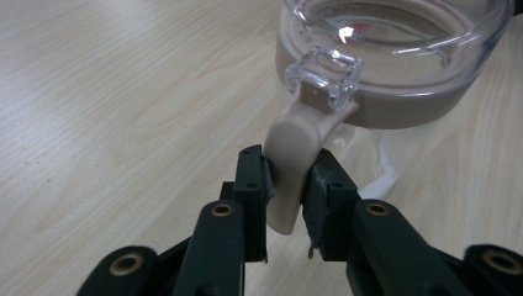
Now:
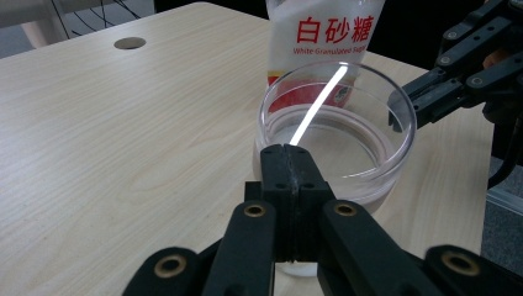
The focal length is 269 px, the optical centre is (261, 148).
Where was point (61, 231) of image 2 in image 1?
[64, 172]
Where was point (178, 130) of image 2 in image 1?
[184, 60]
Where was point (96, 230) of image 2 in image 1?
[102, 169]
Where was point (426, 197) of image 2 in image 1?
[487, 115]
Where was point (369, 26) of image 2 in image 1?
out of view
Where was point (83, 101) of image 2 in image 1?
[76, 38]
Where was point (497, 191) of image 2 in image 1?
out of view
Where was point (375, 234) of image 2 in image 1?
on the gripper
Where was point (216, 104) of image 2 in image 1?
[225, 29]
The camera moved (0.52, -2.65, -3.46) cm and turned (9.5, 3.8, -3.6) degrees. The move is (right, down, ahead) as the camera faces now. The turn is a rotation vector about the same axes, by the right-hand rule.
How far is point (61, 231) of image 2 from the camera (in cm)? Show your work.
Match in image 1: (64, 172)
Lens distortion: small
Without the rotation = (64, 172) rotated by (-9.5, -3.8, 3.6) degrees = (27, 206)
Disparity in x = 27 - 61 = -34 px
Pixels from centre = 27 - 261 = -234 px
Depth = (focal length * move right - pixels from centre * move ahead) / disparity = (269 * 0.52 - (-234) * (-3.46)) / (-34) = (139.88 - 809.64) / (-34) = -669.76 / (-34) = 19.7 cm
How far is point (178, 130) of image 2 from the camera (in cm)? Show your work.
Match in image 1: (184, 60)
Lens distortion: small
Without the rotation = (184, 60) rotated by (-9.5, -3.8, 3.6) degrees = (172, 101)
Disparity in y = 101 - 130 = -29 px
Pixels from centre = 101 - 148 = -47 px
Depth = (focal length * move down - pixels from centre * move ahead) / disparity = (269 * (-2.65) - (-47) * (-3.46)) / (-29) = (-712.85 - 162.62) / (-29) = -875.47 / (-29) = 30.2 cm
